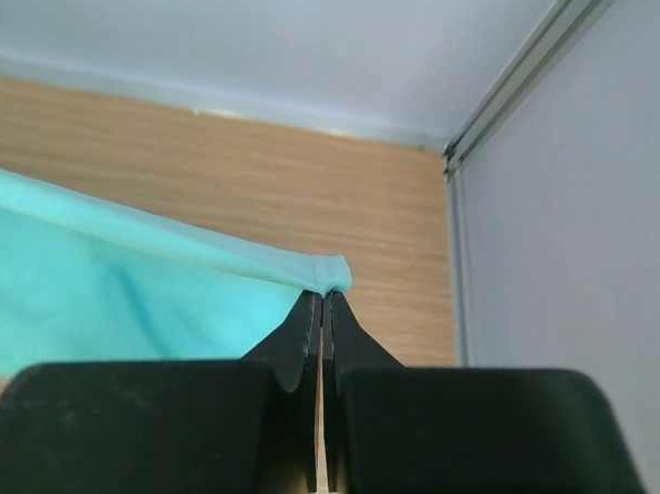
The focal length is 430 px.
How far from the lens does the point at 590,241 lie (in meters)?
0.37

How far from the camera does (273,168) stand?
1.730 feet

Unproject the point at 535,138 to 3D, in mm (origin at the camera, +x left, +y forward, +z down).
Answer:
(-224, 466, -119)

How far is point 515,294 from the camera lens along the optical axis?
465mm

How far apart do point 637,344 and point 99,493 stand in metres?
0.38

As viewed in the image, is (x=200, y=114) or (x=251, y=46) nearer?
(x=251, y=46)

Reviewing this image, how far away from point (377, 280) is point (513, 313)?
0.15 m

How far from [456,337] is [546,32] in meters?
0.34

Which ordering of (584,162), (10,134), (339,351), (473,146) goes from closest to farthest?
(339,351) < (584,162) < (10,134) < (473,146)

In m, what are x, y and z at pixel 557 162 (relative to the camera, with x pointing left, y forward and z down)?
(-0.229, 0.429, -0.085)

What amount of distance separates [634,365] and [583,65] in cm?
27.8

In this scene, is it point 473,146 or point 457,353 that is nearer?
point 457,353

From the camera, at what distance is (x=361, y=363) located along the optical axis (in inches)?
3.29

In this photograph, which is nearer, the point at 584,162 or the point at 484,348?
the point at 584,162

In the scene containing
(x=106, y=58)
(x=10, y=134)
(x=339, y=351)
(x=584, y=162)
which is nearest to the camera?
(x=339, y=351)

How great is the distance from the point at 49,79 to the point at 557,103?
57.9 cm

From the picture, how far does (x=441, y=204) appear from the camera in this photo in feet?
1.83

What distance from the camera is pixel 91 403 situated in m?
0.03

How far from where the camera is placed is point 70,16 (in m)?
0.46

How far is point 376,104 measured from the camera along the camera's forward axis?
56.3cm

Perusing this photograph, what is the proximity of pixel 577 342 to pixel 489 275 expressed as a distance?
0.15m

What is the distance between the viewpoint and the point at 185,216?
0.48 meters

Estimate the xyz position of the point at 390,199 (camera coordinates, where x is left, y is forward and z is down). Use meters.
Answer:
(-0.077, 0.545, -0.060)
